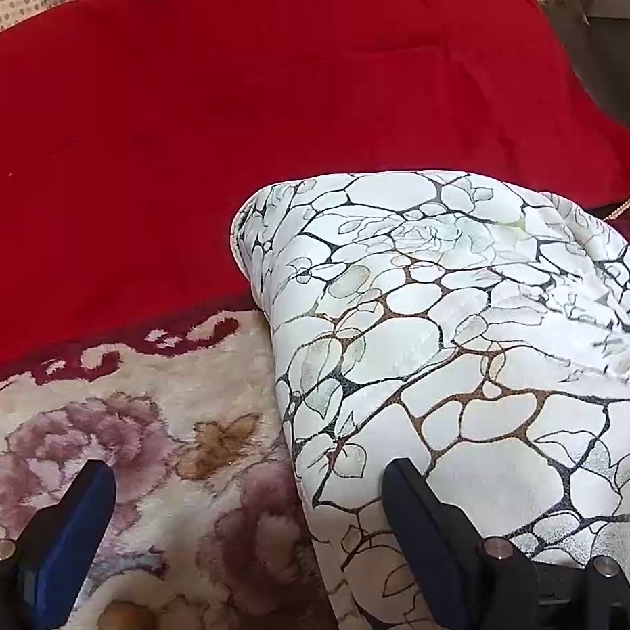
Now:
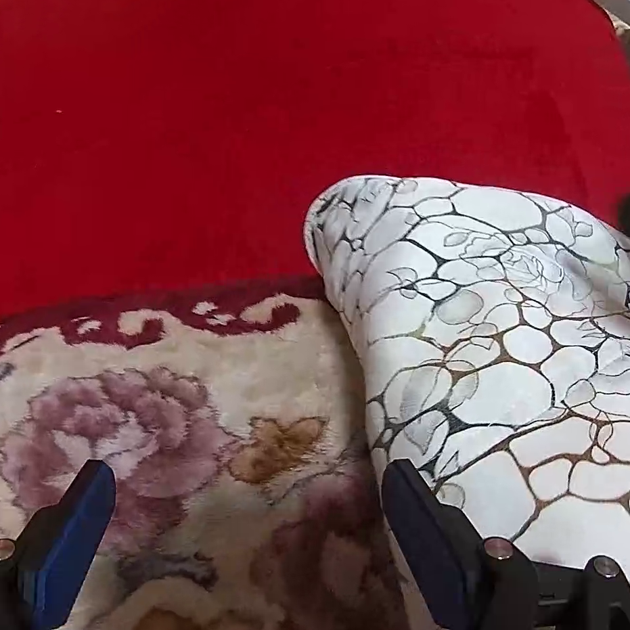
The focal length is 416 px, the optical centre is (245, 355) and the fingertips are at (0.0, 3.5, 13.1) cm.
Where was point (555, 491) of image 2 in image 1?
[447, 438]
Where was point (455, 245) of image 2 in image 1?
[349, 232]
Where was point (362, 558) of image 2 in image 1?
[291, 535]
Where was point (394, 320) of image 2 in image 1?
[292, 305]
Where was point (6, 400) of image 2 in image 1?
out of view
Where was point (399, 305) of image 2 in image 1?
[296, 291]
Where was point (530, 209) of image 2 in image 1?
[424, 185]
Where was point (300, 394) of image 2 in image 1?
[237, 396]
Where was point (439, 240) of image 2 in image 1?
[334, 229]
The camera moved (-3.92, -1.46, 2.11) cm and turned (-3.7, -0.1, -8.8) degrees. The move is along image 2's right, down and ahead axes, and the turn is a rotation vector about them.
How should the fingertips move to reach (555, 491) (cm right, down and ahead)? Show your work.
In image 1: (447, 438)
Lens distortion: too large to triangulate
Depth by eye ≈ 8.9 cm
Right of the camera ≈ 8.8 cm
Down from the camera ≈ 3.8 cm
Offset = (right, down, depth) − fingertips = (8.8, 3.8, 8.9) − (0.0, 3.5, 13.1) = (8.8, 0.3, -4.2) cm
Would closing now pinch that exact spot? no
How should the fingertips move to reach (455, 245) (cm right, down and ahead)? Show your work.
In image 1: (349, 232)
Lens distortion: too large to triangulate
Depth by eye ≈ 16.4 cm
Right of the camera ≈ 9.4 cm
Down from the camera ≈ -4.9 cm
Offset = (right, down, depth) − fingertips = (9.4, -4.9, 16.4) − (0.0, 3.5, 13.1) = (9.4, -8.4, 3.3) cm
Would closing now pinch that exact spot? no
